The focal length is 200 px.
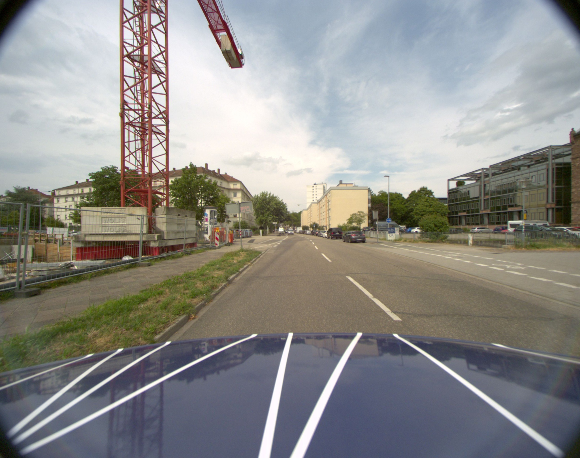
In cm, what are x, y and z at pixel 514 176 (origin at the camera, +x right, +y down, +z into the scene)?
(4945, -1207, 4513)

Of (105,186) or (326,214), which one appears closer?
(105,186)

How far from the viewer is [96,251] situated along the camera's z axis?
1273 centimetres

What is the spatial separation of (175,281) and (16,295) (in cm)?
294

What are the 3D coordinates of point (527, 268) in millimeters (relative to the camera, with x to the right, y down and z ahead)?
(9054, 1435, 7816)

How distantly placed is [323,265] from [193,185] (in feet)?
63.4

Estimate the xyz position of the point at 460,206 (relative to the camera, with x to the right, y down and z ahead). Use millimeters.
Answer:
(50328, -7205, 60380)

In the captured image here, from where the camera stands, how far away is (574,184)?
3554cm

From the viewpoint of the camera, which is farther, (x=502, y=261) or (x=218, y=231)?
(x=218, y=231)

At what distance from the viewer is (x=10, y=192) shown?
75.0m

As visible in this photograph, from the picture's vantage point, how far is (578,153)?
34995 mm

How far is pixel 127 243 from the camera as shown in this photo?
13.6 m

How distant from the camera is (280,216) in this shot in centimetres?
5079

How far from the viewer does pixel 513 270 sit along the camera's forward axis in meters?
7.43

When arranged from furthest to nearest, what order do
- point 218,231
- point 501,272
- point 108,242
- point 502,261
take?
point 218,231 → point 108,242 → point 502,261 → point 501,272

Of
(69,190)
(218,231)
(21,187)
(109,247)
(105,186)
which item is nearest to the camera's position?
(109,247)

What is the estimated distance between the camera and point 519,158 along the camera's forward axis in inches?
1810

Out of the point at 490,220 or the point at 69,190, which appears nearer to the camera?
the point at 490,220

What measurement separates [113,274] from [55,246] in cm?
3447

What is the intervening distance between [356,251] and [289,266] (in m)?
7.31

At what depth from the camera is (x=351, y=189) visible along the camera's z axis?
68701 millimetres

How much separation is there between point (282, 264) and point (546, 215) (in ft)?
192

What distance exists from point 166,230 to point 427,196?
73.5 m
